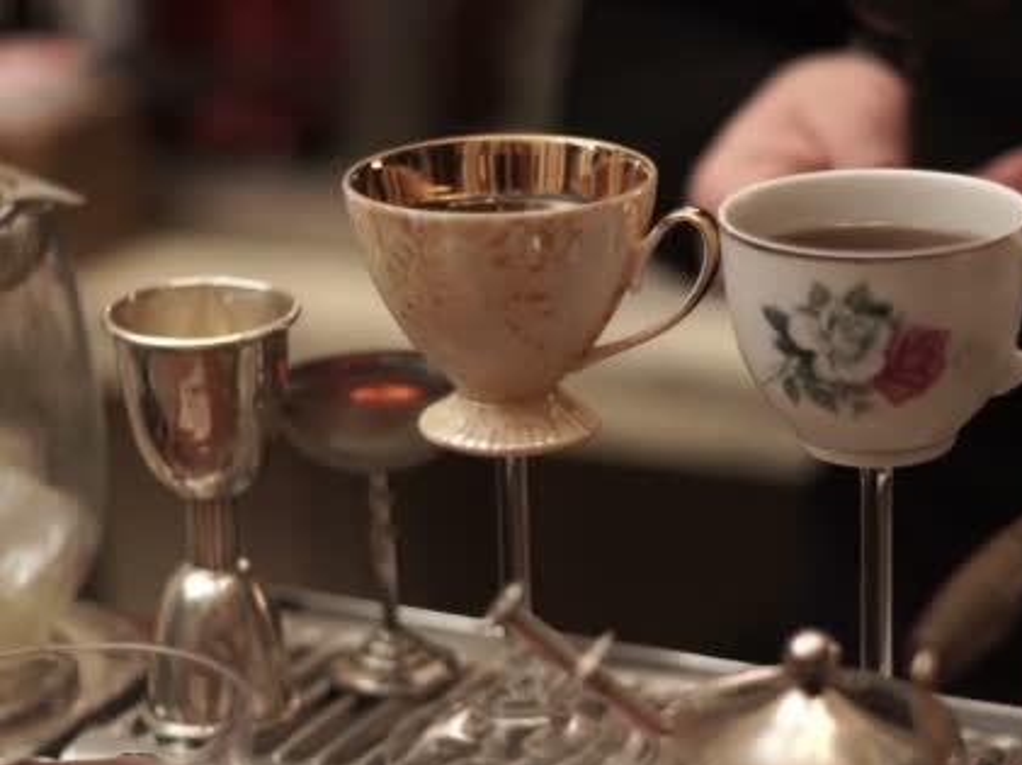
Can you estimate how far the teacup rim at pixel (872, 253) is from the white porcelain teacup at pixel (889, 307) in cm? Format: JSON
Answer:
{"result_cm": 1.5}
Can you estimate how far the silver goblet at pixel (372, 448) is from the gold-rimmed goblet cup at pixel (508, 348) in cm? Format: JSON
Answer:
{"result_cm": 9.7}
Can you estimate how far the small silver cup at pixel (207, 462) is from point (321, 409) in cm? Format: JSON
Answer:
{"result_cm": 4.2}
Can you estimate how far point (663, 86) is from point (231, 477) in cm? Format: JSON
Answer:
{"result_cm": 44.5}
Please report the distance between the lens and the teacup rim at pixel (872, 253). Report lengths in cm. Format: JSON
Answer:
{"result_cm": 87.3}
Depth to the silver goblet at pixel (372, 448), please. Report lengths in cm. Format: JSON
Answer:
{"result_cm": 100.2}
